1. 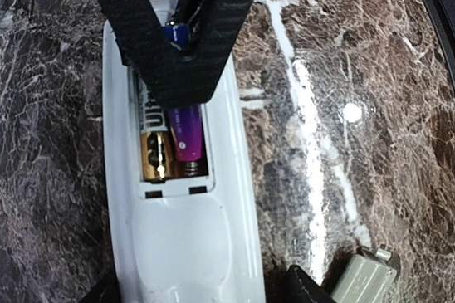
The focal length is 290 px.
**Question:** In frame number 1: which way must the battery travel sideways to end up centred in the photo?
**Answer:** right

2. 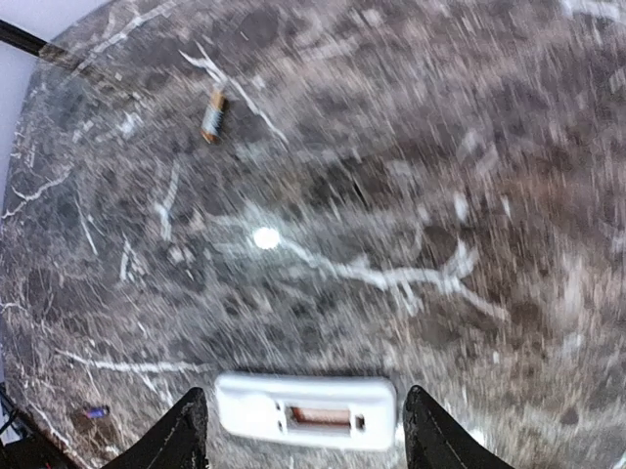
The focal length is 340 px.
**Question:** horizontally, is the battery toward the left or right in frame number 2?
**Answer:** left

